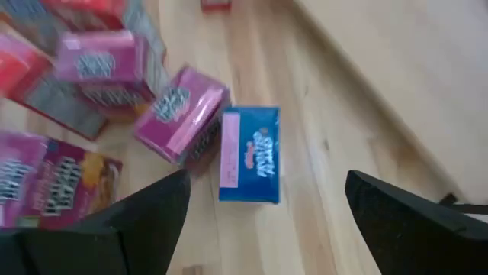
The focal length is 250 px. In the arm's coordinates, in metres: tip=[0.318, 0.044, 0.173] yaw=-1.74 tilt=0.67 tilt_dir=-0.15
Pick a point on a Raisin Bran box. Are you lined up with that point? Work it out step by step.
Raisin Bran box: at (249, 155)
Where the gripper would land, going straight down: (261, 194)
Offset right in the picture ≈ -0.009 m
Offset up in the picture ≈ 0.027 m
Picture right, in the arm's axes = (cos(yaw), sin(yaw)) = (cos(-1.74), sin(-1.74)) = (-0.168, -0.986)
Picture up, in the arm's axes = (-sin(yaw), cos(yaw)) = (0.986, -0.168)
Move = offset right × picture right + offset up × picture up = -0.009 × (-0.168, -0.986) + 0.027 × (0.986, -0.168) = (0.028, 0.004) m
Target = tip + move = (0.318, 0.044) + (0.028, 0.004) = (0.346, 0.048) m
Distance to move = √(0.028² + 0.004²) = 0.028 m
Lined up (within 0.02 m)? 0.028 ≥ 0.02, so no
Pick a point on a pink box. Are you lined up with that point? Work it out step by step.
Pink box: at (178, 126)
Where the gripper would land, going straight down: (261, 194)
Offset right in the picture ≈ -0.058 m
Offset up in the picture ≈ 0.045 m
Picture right, in the arm's axes = (cos(yaw), sin(yaw)) = (cos(-1.74), sin(-1.74)) = (-0.168, -0.986)
Picture up, in the arm's axes = (-sin(yaw), cos(yaw)) = (0.986, -0.168)
Move = offset right × picture right + offset up × picture up = -0.058 × (-0.168, -0.986) + 0.045 × (0.986, -0.168) = (0.054, 0.050) m
Target = tip + move = (0.318, 0.044) + (0.054, 0.050) = (0.372, 0.094) m
Distance to move = √(0.054² + 0.050²) = 0.074 m
Lined up (within 0.02 m)? 0.074 ≥ 0.02, so no
